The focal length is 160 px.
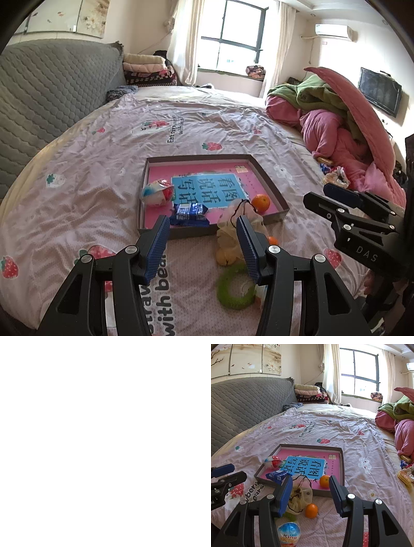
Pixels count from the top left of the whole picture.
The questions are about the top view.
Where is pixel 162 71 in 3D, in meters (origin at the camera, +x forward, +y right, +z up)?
(1.532, -0.501, 1.250)

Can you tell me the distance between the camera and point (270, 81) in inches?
94.76

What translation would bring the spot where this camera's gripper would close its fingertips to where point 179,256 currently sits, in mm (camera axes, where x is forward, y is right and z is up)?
(110, -42, -97)

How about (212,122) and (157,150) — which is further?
(212,122)

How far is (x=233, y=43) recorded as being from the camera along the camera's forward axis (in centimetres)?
250.7

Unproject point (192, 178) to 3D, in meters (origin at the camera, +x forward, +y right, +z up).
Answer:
(0.403, -0.031, -0.004)

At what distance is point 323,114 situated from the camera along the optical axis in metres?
0.585

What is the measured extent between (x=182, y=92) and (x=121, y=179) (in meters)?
1.212

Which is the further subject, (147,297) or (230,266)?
(230,266)

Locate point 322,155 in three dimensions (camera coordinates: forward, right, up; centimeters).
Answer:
(57.9, 53.6, 9.6)

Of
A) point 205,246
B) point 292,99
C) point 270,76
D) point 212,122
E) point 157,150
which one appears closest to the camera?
point 205,246

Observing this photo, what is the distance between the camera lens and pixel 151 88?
142.2 cm

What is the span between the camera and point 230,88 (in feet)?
8.665

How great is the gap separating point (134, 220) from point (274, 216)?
28.3 cm

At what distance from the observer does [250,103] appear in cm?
125.9

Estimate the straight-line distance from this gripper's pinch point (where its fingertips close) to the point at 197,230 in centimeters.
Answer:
14.8

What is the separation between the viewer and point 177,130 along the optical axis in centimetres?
60.5

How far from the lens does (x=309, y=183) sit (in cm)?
44.4

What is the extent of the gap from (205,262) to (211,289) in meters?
0.049

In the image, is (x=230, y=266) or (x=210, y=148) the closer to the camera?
(x=230, y=266)

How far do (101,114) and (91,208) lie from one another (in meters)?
0.660

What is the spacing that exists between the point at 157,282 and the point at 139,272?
0.192 m

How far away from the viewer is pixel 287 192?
39.4 centimetres

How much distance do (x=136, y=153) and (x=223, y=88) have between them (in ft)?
8.983

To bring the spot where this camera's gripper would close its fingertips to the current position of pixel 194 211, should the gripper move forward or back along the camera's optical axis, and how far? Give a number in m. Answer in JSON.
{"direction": "forward", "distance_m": 0.142}

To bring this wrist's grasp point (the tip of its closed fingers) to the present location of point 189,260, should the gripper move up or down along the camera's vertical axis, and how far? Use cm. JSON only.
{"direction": "down", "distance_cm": 10.2}

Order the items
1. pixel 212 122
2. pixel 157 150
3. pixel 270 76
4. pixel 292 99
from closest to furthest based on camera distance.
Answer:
pixel 157 150, pixel 212 122, pixel 292 99, pixel 270 76
